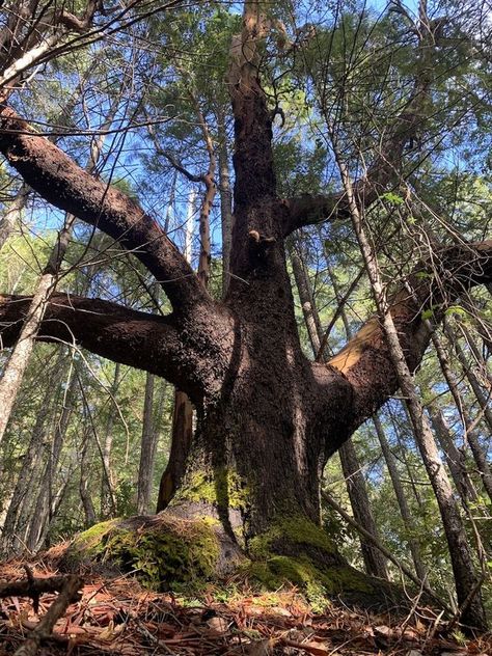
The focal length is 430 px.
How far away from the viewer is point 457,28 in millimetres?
5633

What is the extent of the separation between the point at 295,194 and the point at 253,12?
2.82 meters

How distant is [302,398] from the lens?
4.04 metres

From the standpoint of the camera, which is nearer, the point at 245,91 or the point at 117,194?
the point at 117,194

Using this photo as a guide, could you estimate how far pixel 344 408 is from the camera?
430 centimetres

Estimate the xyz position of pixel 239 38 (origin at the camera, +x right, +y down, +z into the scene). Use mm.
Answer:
(-96, -4094, 6160)

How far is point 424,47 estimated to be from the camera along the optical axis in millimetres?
4664

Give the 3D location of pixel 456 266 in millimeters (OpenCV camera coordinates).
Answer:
(2160, -635, 4469)

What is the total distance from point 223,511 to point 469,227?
412 centimetres

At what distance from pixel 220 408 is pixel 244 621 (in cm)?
185

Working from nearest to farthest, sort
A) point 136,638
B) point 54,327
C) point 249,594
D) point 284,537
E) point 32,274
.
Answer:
point 136,638, point 249,594, point 284,537, point 54,327, point 32,274

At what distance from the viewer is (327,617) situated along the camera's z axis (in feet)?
7.73

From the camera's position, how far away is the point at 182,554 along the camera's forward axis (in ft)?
8.85

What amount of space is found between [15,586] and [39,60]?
85.5 inches

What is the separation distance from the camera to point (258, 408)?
12.4ft

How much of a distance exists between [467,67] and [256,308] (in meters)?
4.67

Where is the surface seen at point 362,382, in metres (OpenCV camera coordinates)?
(1.21, 0.56, 4.50)

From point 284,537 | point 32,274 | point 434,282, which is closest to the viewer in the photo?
point 284,537

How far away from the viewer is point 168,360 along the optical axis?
12.9ft

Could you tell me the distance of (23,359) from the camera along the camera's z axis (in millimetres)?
3541

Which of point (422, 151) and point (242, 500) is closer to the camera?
point (242, 500)

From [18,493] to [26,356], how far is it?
860cm

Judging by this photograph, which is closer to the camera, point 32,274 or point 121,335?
point 121,335
